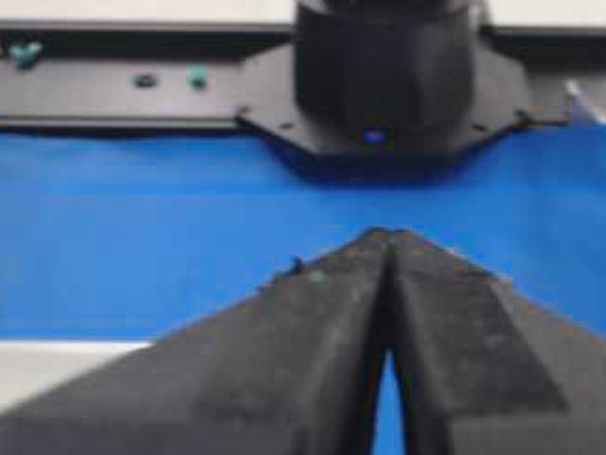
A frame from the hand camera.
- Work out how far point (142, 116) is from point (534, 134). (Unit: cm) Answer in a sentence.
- Point (142, 116) and point (534, 134) are 26.5 cm apart.
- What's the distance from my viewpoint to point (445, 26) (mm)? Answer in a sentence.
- The distance from the camera to point (445, 26) is 729 mm.
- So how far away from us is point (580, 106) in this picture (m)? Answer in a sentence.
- Measured from the camera, point (580, 106) is 0.823 m away.
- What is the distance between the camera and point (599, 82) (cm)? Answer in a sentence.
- Measured from the camera, point (599, 82) is 86.2 cm away.
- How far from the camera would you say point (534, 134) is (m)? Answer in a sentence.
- Relative to the camera, point (534, 134) sits at a depth of 0.788 m.
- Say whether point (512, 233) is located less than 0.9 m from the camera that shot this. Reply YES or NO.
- YES
